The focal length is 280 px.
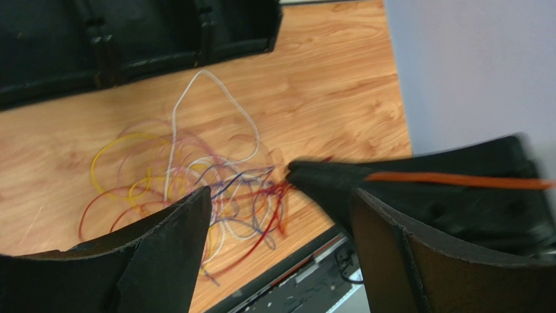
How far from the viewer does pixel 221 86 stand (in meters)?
0.44

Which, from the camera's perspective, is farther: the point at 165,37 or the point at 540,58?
the point at 540,58

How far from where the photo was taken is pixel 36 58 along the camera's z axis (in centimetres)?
31.2

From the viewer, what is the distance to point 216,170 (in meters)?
0.44

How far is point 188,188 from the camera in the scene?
413 mm

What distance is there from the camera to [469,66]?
63.0 centimetres

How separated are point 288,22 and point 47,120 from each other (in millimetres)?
398

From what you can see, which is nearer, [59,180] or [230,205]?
[59,180]

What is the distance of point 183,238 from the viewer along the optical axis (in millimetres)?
107

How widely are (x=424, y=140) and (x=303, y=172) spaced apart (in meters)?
0.72

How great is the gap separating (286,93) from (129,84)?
0.834 ft

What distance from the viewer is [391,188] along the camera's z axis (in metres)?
0.15

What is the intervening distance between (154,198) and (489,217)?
0.38m

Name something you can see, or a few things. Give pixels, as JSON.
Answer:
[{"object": "orange cable", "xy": [457, 179]}, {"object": "cables", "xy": [195, 183]}]

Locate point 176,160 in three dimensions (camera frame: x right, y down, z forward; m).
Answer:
(-0.151, 0.001, 0.403)

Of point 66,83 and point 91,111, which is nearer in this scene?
point 66,83

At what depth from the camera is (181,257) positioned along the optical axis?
0.347ft

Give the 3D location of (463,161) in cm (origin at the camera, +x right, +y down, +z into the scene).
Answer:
(9.7, 0.1, 14.9)
